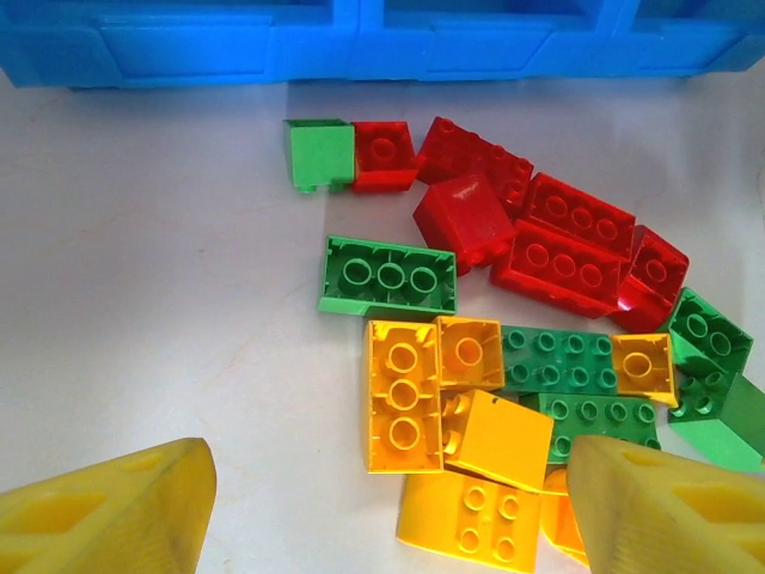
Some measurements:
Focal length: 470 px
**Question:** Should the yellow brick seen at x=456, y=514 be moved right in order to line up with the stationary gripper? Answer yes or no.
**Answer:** no

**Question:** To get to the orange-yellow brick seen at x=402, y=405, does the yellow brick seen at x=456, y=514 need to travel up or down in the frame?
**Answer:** up

